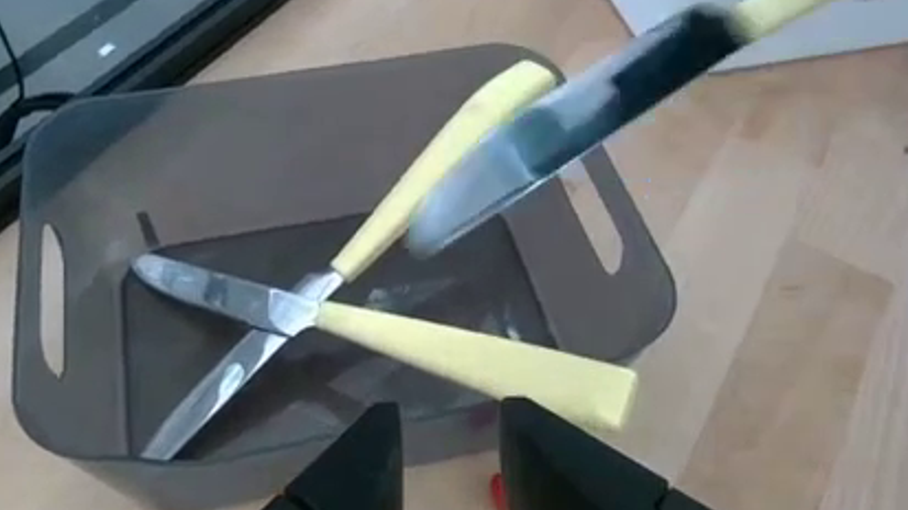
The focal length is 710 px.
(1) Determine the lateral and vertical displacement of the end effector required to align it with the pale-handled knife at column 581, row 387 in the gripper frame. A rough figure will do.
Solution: right 5 cm, down 4 cm
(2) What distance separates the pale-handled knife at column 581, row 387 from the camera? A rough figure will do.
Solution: approximately 20 cm
